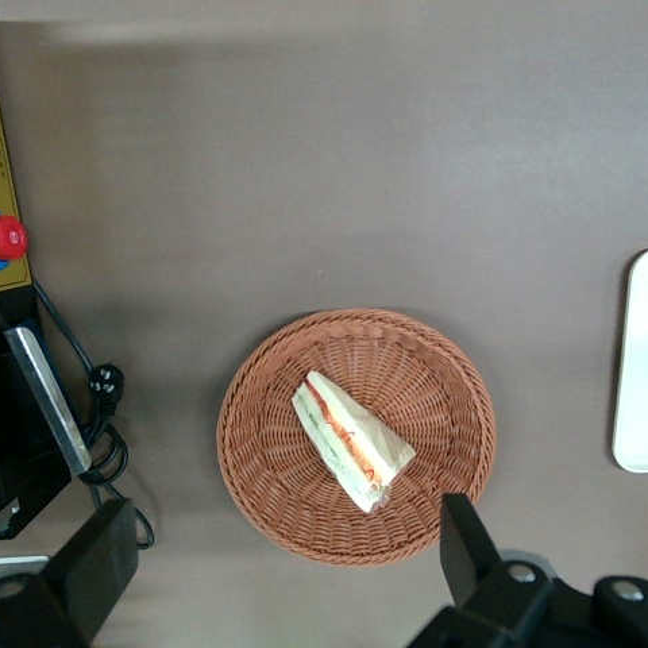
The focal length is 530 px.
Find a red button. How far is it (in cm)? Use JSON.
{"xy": [6, 236], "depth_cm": 47.5}
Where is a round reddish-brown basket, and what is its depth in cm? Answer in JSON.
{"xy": [393, 363], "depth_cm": 57.1}
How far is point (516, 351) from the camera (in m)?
0.588
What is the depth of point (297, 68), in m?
0.516
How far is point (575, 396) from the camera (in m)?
0.601
